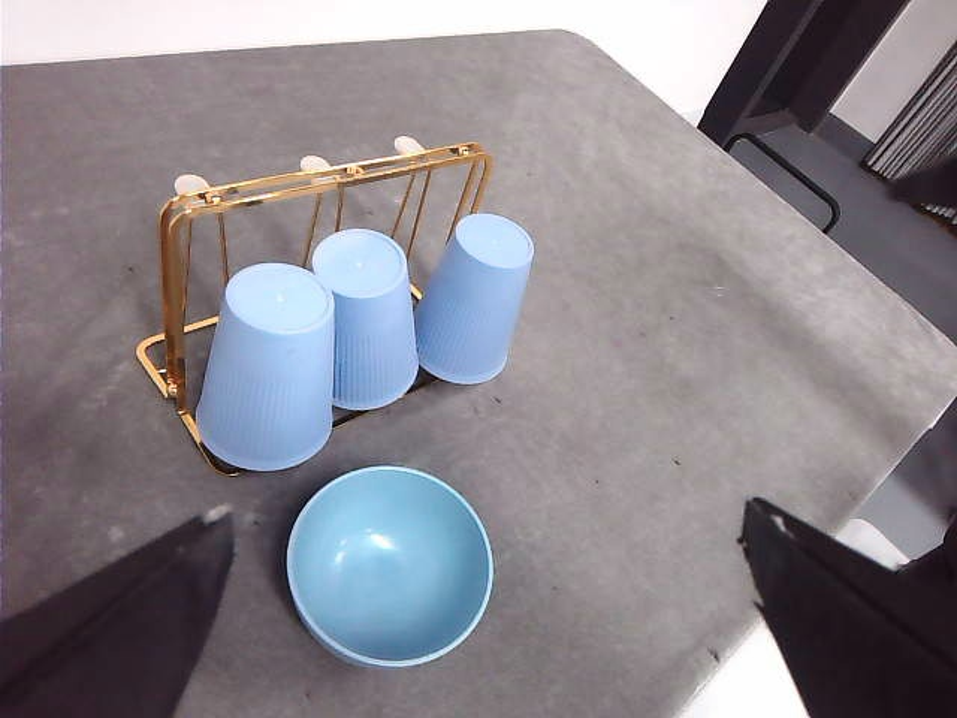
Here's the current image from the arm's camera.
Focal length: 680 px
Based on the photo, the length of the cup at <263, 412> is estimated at 12.6 centimeters.
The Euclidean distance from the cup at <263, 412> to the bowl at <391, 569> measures 13.4 centimeters.
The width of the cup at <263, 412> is 6.8 centimeters.
